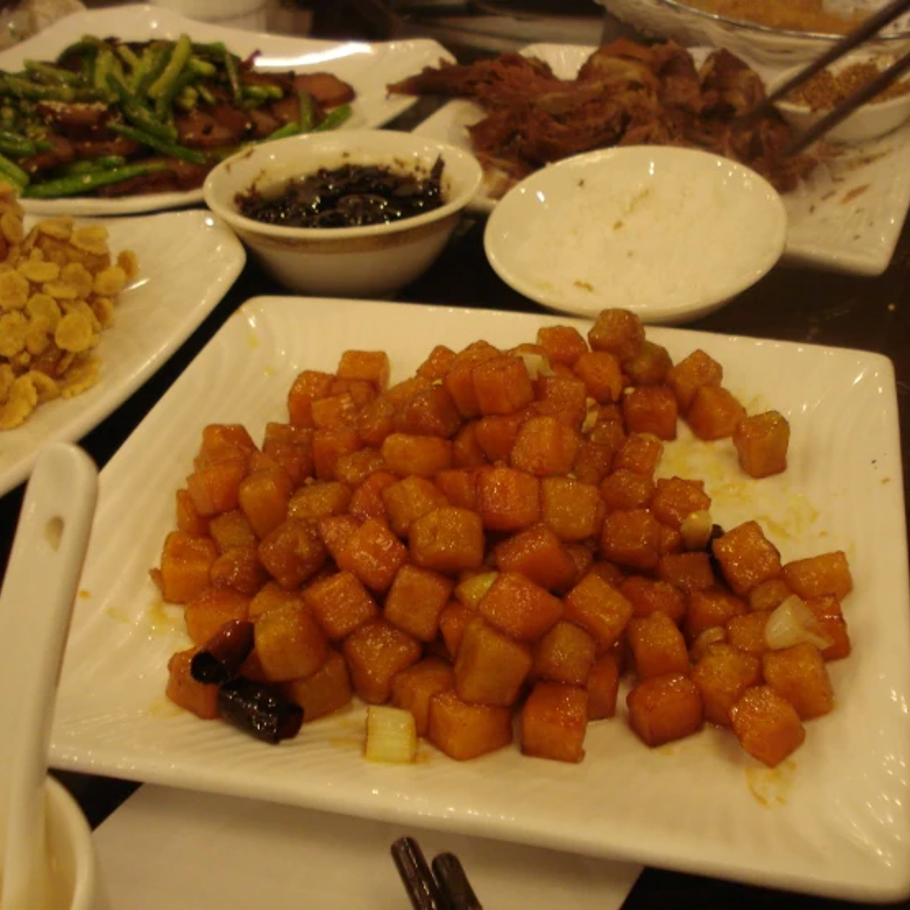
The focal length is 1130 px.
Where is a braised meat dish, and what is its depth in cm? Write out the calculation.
Position in the image: (616, 109)
Edge pixels: (390, 86), (787, 125)
Span in pixels = √((787 - 390)² + (125 - 86)²) = 399 px
Physical span ≈ 17.3 cm
Distance from the camera = focal length × physical span / span in pixels = 1130 × 17.3 / 399 = 49.0 cm
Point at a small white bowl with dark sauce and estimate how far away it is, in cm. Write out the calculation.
Position in the image: (344, 206)
Edge pixels: (212, 209), (475, 193)
Span in pixels = √((475 - 212)² + (209 - 193)²) = 263 px
Physical span ≈ 10.2 cm
Distance from the camera = focal length × physical span / span in pixels = 1130 × 10.2 / 263 = 43.8 cm
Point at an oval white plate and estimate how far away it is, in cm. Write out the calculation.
Position in the image: (636, 232)
Edge pixels: (485, 242), (787, 225)
Span in pixels = √((787 - 485)² + (242 - 225)²) = 302 px
Physical span ≈ 11.5 cm
Distance from the camera = focal length × physical span / span in pixels = 1130 × 11.5 / 302 = 43.0 cm
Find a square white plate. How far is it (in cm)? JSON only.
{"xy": [508, 790], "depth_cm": 26.8}
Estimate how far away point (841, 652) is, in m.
0.29
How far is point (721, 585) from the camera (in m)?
0.31
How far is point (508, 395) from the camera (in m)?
0.33
